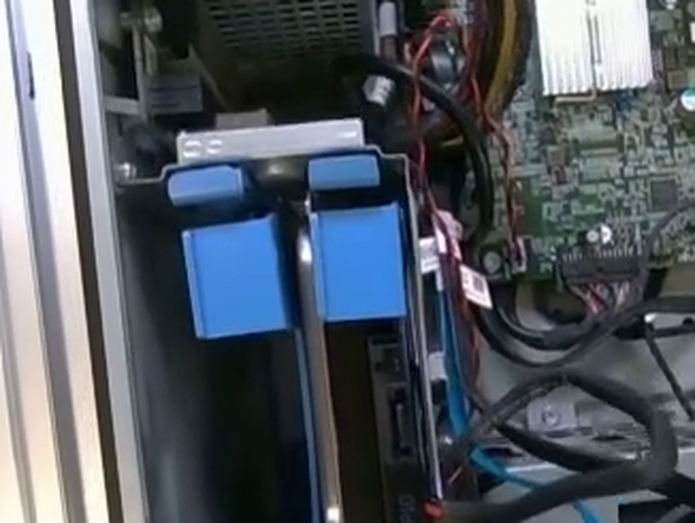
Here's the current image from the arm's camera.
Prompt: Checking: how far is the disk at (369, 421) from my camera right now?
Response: about 20.5 cm

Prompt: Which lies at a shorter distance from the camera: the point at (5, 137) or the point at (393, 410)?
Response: the point at (393, 410)

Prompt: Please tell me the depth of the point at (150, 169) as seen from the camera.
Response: about 21.6 cm

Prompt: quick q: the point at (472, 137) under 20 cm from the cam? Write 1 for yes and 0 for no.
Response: 0

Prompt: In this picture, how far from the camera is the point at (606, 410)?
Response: about 34.0 cm

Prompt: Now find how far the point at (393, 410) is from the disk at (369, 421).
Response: about 0.6 cm

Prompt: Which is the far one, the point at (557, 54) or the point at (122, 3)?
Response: the point at (557, 54)

